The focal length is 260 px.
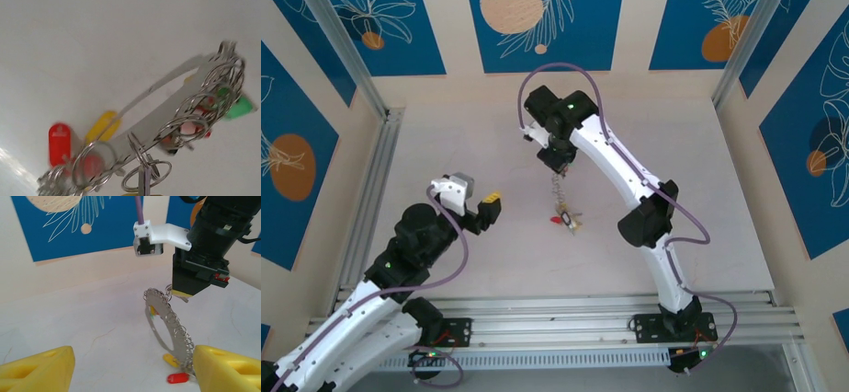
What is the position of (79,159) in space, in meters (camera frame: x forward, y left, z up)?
(0.262, 0.051, -0.062)

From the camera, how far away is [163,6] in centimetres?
26.9

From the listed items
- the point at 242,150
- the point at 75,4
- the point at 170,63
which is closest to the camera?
the point at 75,4

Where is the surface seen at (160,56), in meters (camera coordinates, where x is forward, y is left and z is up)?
(0.278, -0.032, 0.044)

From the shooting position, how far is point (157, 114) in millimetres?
276

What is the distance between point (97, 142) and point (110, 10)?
0.440 feet

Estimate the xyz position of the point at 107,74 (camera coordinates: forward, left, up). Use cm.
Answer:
(27.5, 2.3, 2.4)

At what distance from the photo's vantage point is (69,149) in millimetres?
273

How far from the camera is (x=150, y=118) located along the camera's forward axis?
279 mm

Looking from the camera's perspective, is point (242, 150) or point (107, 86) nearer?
point (107, 86)

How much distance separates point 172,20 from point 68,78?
4.80 inches

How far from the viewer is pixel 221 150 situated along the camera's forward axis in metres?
0.307

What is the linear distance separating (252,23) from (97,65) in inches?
6.83

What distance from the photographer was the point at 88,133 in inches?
11.12

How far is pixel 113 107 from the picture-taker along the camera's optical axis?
0.924ft

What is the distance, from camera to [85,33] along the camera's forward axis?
0.265 m

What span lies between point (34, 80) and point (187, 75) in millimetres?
159

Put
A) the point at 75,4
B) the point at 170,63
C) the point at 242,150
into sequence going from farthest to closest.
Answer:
the point at 242,150
the point at 170,63
the point at 75,4

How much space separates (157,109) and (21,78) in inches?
5.60

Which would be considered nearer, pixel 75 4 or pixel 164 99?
pixel 75 4

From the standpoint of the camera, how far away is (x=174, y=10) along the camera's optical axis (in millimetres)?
271

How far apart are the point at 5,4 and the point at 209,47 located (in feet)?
0.677

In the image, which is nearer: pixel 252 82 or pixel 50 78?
pixel 50 78
